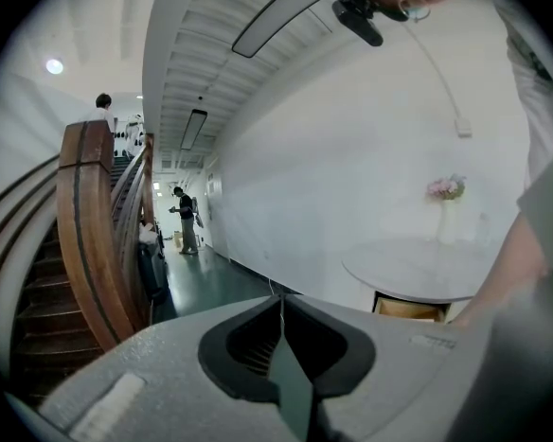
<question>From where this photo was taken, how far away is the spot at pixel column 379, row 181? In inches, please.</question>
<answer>29.2 inches</answer>
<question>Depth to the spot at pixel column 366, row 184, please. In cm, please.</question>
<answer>80.4 centimetres</answer>
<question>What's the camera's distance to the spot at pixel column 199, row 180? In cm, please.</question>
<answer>424.9 centimetres</answer>
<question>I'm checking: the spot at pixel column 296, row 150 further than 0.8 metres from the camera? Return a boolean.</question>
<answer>true</answer>
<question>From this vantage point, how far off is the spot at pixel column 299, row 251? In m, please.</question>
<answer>1.325 metres</answer>
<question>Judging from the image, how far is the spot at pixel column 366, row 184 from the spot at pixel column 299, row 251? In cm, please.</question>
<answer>82.4 centimetres</answer>
